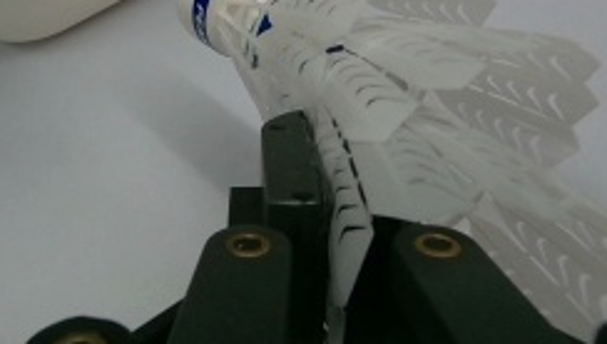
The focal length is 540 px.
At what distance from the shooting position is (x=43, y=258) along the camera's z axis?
16.2 centimetres

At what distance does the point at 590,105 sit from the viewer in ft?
0.646

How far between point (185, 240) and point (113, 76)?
0.263 feet

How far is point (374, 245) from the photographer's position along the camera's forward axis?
78mm

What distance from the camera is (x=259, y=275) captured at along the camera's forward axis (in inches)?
2.60

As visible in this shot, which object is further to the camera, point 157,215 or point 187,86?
point 187,86

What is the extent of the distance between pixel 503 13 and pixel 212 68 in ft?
0.416

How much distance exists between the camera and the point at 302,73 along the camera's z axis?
0.327 feet

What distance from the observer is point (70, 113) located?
19.4 centimetres

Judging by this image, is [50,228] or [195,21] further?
[50,228]

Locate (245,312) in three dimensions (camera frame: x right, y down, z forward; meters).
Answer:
(-0.006, 0.015, 0.060)

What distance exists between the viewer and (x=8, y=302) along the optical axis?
0.154m

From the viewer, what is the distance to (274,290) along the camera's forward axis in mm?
63

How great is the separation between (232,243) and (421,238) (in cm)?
2.5

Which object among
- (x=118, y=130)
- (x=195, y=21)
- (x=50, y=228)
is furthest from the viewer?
(x=118, y=130)

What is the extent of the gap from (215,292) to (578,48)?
205mm

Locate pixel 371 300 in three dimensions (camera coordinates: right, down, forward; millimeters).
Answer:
(9, 18, 79)

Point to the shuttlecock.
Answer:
[361,63]
